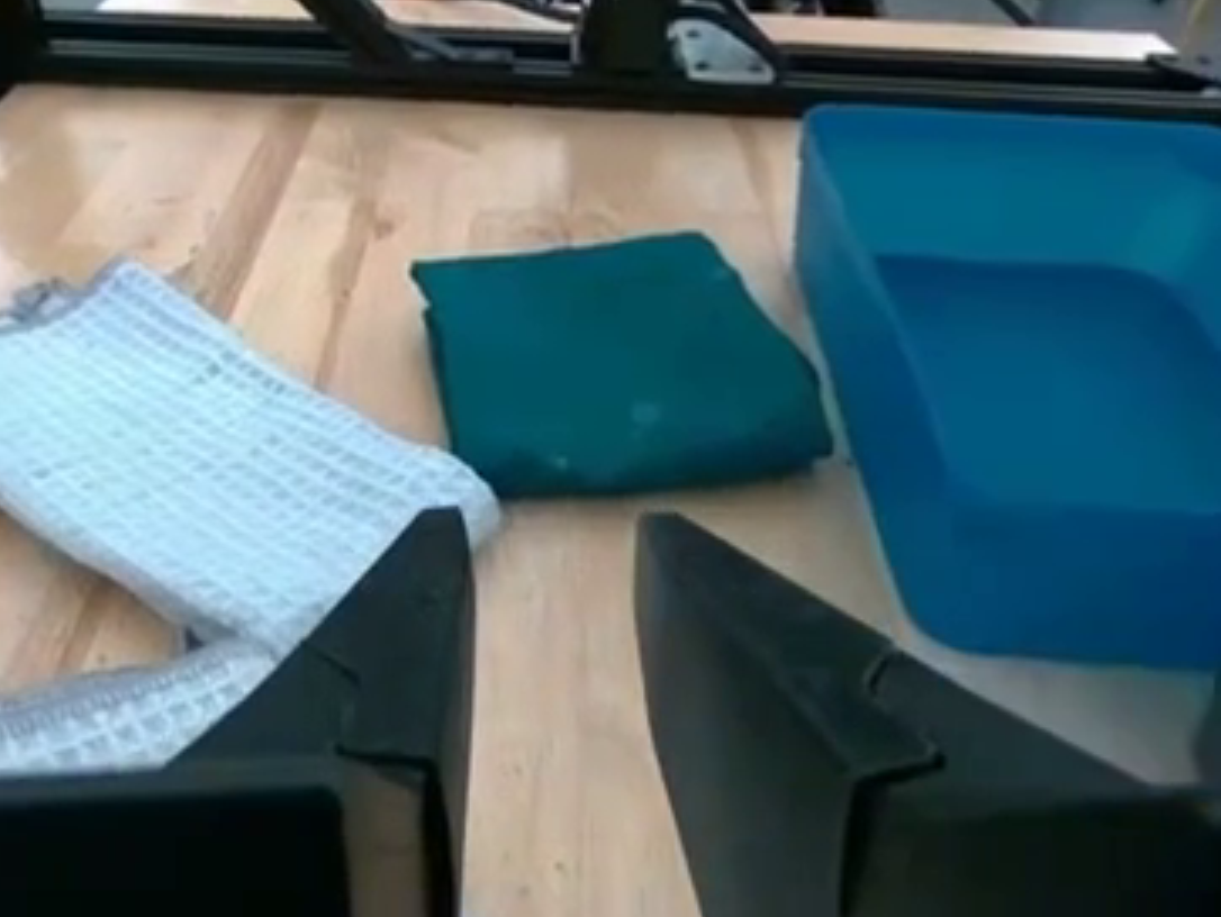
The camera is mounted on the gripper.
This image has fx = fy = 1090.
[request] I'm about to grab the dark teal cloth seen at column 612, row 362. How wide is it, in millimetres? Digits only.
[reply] 129
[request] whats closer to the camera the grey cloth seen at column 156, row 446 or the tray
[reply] grey cloth
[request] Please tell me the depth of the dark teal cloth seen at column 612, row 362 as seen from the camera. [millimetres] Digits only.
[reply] 390
